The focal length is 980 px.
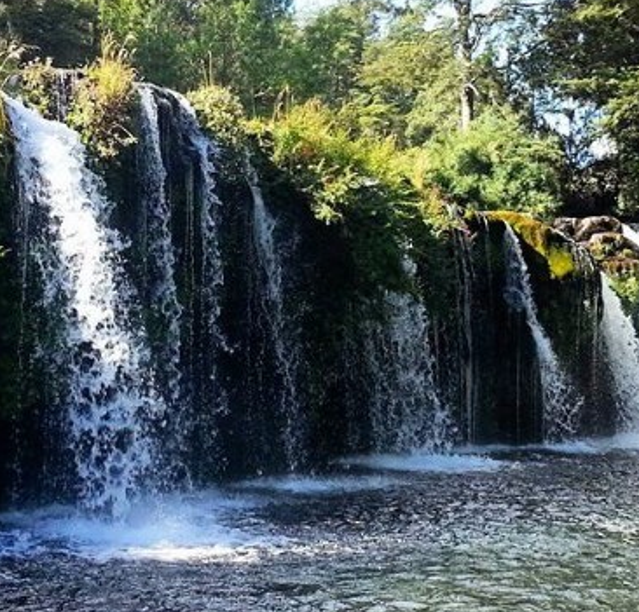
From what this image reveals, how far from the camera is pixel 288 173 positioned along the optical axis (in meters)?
13.7

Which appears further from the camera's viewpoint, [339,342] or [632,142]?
[632,142]

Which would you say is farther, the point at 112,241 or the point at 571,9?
the point at 571,9

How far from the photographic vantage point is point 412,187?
15.7 m

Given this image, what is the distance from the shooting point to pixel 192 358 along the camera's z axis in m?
12.5

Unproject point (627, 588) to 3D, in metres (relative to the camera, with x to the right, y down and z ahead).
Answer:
(2.25, 2.08, 7.53)

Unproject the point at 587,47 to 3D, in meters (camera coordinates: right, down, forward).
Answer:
(7.34, -7.15, 27.41)

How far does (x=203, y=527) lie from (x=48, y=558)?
1.83 m

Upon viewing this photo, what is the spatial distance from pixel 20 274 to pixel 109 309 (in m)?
1.07

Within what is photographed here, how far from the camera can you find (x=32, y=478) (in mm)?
10505

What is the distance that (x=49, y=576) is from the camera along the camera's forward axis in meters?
7.55

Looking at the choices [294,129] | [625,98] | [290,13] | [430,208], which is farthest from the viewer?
[290,13]

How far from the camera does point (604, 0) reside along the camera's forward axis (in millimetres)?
26402

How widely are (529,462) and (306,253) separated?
4.58 m

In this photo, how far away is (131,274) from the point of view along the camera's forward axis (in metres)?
11.6

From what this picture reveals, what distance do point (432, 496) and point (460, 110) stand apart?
18.7 meters

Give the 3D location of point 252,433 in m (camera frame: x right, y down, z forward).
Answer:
(-0.94, 1.74, 13.44)

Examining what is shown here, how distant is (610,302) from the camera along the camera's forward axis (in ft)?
64.6

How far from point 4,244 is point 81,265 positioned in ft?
3.07

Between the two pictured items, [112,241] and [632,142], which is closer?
[112,241]

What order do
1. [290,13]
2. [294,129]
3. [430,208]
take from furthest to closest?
[290,13], [430,208], [294,129]

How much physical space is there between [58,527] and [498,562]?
4.25m

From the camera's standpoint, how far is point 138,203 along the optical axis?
1196 cm
